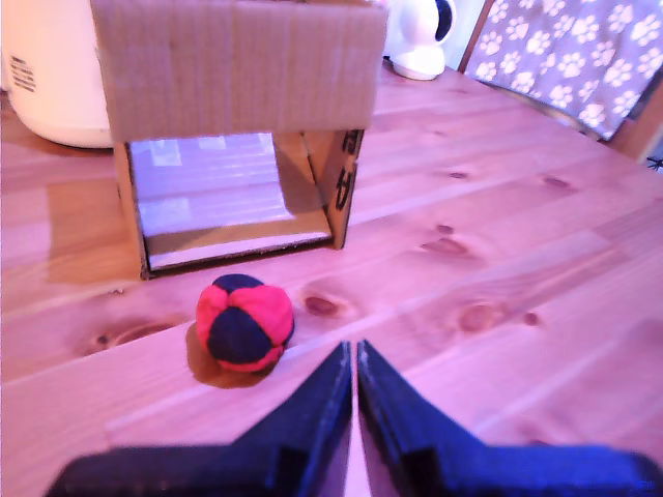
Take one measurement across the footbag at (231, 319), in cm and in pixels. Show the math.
True size ≈ 5.2 cm
Edge pixels: (197, 308), (289, 339)
Size in pixels = √((289 - 197)² + (339 - 308)²) = 97 px
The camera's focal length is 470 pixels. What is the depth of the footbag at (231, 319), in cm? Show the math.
Depth = focal length · true size / size in pixels = 470 · 5.2 / 97 = 25.2 cm
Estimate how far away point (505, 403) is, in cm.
26.5
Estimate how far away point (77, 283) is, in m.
0.297
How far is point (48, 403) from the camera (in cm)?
23.3
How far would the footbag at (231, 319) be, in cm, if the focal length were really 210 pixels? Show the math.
Depth = focal length · true size / size in pixels = 210 · 5.2 / 97 = 11.3 cm
